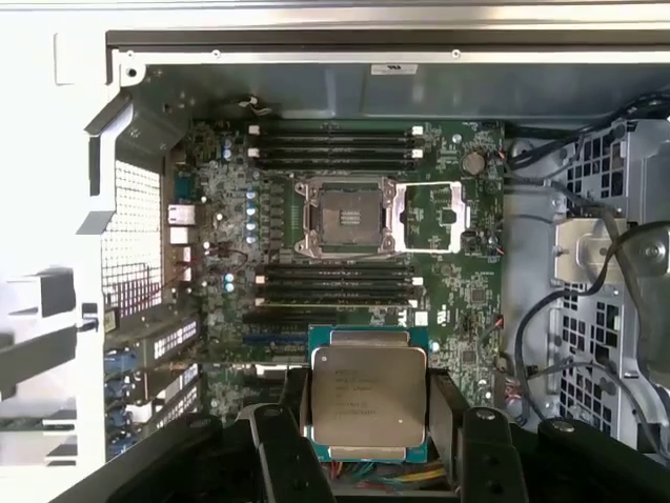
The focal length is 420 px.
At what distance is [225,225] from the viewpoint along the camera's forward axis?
0.392 metres

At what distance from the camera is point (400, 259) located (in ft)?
1.284

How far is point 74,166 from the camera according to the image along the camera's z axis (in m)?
0.259

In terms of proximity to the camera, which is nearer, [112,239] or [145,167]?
[112,239]

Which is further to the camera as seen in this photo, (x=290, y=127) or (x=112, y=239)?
(x=290, y=127)

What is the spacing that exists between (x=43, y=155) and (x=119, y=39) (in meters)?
0.248

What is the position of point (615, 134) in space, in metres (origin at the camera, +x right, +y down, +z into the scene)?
(0.220, -0.092, 0.322)

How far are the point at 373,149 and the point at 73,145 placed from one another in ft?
0.785

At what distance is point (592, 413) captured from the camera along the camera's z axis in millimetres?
347

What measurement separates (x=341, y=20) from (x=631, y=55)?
0.552ft

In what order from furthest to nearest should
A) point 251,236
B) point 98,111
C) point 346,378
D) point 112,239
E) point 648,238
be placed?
point 251,236 → point 648,238 → point 112,239 → point 98,111 → point 346,378

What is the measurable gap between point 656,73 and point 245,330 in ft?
1.214

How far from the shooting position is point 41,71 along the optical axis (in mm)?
243

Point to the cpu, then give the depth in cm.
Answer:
[367,397], 15.6 cm

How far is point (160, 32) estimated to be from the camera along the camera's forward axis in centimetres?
23.9

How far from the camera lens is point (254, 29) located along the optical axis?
239 millimetres

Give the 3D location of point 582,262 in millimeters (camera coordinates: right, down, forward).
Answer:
(186, 8, 309)

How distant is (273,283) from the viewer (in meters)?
0.386
